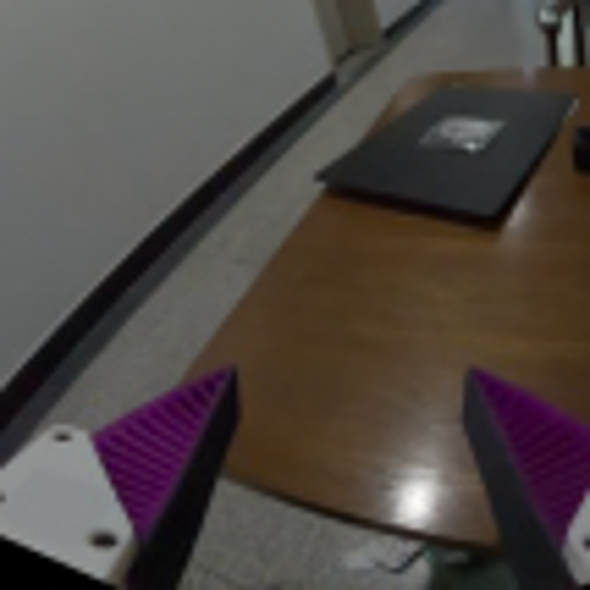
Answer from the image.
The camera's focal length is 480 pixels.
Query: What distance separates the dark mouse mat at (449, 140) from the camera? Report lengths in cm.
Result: 53.6 centimetres
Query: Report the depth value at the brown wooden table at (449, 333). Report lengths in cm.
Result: 34.8 centimetres
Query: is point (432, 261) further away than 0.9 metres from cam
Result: nope
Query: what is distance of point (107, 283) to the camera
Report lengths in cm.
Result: 192.3 centimetres
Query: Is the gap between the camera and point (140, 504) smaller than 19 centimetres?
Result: yep
